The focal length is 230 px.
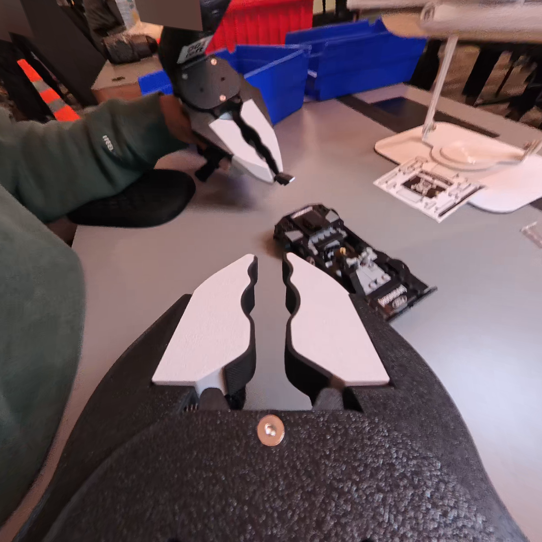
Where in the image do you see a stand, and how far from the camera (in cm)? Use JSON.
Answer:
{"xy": [498, 164], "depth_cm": 33.3}

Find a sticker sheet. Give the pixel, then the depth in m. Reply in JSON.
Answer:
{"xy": [425, 187], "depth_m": 0.311}

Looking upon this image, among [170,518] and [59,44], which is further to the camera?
[59,44]

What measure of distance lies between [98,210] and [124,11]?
149.6 centimetres

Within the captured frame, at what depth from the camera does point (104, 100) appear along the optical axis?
567mm

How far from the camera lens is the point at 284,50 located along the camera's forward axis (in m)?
0.491

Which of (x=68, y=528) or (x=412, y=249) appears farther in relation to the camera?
(x=412, y=249)

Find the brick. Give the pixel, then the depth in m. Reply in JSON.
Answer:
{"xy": [284, 178], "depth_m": 0.264}

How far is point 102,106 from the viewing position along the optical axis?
295 mm

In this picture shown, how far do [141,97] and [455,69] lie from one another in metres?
3.969

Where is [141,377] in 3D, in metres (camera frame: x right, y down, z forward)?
(-0.036, 0.030, 0.064)

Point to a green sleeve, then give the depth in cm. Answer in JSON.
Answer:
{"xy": [88, 155], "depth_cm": 30.2}

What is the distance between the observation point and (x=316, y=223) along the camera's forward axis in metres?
0.242

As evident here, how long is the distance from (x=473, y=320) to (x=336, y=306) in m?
0.189

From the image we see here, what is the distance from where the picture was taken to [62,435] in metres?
0.171

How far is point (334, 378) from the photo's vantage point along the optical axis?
0.064 m

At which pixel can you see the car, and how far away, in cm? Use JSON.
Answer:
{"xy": [352, 258], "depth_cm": 22.1}

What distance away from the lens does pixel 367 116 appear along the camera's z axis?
0.483m

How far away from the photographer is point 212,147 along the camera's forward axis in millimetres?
257

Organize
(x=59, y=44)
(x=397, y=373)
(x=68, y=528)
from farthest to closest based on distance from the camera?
(x=59, y=44)
(x=397, y=373)
(x=68, y=528)

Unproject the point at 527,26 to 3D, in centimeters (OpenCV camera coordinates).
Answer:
(23.9, -22.7, 21.2)

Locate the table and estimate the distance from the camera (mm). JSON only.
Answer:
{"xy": [176, 249], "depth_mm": 284}

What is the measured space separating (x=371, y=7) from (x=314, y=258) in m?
0.329
